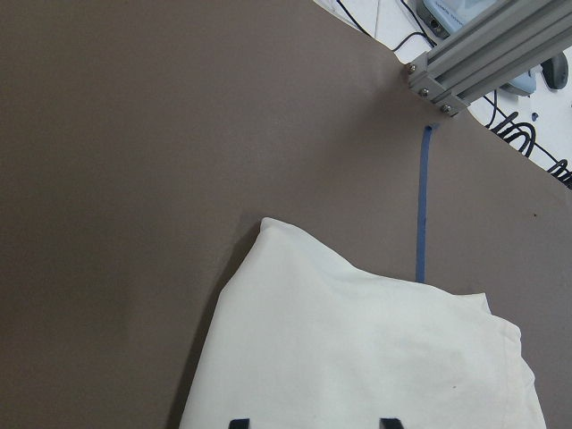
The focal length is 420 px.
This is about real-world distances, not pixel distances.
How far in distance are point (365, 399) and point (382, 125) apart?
22.8 centimetres

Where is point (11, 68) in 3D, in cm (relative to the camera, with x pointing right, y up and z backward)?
(-14.5, 7.8, -21.7)

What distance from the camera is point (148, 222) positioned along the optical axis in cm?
23.3

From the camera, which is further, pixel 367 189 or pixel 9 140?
pixel 367 189

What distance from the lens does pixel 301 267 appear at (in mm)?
280

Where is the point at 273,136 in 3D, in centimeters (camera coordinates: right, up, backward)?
(-1.0, 5.8, -30.1)

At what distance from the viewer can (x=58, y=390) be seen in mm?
188

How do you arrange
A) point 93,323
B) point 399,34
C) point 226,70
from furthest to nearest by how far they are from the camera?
point 399,34 > point 226,70 > point 93,323

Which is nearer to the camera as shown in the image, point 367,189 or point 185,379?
point 185,379

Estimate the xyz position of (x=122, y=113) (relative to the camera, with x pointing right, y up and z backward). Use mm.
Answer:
(-96, 61, -244)

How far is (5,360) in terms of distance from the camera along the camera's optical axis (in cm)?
18.1

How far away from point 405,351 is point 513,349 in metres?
0.143

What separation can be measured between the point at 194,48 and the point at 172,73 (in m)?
0.030

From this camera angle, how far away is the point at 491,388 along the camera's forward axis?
0.350m

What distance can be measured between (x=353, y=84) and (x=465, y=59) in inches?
4.03

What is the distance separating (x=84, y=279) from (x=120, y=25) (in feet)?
0.526

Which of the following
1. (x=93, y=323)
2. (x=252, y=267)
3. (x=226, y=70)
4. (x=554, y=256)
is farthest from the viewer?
(x=554, y=256)

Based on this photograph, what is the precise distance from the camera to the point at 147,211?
0.235m

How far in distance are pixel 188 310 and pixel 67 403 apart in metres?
0.070

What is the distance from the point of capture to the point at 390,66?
0.407m

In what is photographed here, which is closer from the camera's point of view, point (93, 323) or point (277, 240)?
point (93, 323)

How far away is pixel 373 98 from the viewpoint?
14.88 inches

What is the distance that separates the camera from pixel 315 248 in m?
0.291
